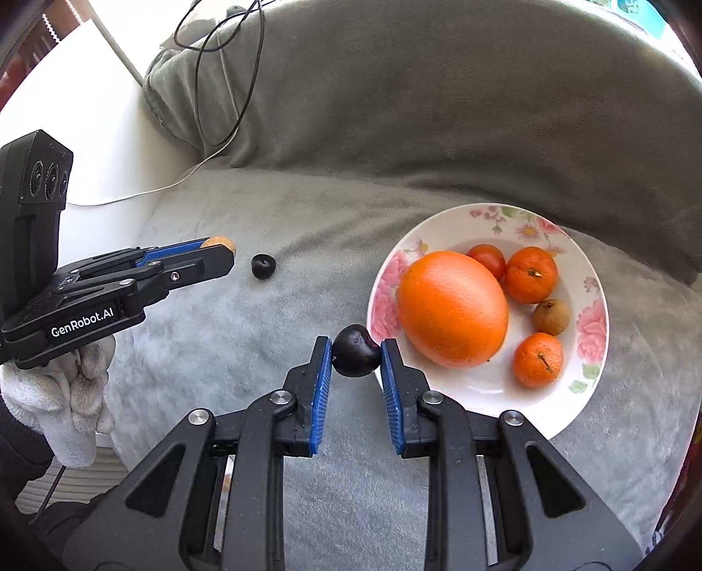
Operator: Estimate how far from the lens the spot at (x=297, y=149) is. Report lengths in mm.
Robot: 312mm
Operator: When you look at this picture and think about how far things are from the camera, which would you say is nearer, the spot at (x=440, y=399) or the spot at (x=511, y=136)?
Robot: The spot at (x=440, y=399)
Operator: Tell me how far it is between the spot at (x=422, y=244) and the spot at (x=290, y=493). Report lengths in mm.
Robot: 225mm
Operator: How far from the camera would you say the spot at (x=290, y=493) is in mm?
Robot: 160mm
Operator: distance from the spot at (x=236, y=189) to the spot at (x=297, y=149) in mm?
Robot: 97mm
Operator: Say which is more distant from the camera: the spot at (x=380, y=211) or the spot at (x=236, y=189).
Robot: The spot at (x=236, y=189)
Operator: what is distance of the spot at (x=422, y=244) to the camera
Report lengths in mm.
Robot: 198mm
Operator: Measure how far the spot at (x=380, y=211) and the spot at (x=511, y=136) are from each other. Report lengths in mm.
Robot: 139mm
